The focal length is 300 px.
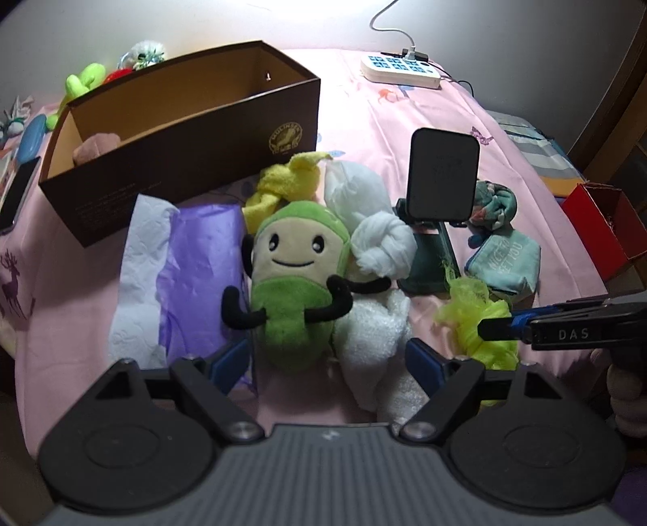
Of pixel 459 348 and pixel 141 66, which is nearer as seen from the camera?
pixel 459 348

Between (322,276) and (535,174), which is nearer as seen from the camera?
(322,276)

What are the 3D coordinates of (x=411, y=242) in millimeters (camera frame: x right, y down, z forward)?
(61, -21, 231)

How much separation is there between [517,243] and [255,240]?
29.4 cm

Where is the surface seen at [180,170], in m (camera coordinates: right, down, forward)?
(-0.159, -0.102, 0.271)

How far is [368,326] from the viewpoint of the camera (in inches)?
7.88

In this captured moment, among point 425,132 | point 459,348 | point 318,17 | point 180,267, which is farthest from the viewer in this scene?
point 318,17

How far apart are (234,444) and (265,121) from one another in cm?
30.3

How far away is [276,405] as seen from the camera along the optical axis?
0.217m

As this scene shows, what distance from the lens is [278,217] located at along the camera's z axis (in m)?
0.225

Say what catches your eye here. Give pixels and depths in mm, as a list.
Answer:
- brown box (194, 134): 244 mm
- power strip (400, 73): 514 mm
- green smiling plush (297, 279): 205 mm
- pink teddy (95, 146): 279 mm

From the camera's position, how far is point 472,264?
0.297 meters

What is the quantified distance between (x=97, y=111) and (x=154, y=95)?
0.313 feet

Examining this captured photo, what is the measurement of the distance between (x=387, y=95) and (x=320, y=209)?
0.387 meters

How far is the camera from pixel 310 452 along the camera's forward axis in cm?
5.3

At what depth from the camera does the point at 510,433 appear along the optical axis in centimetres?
5.2

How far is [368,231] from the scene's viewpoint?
0.237 m

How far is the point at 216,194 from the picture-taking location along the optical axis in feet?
1.069
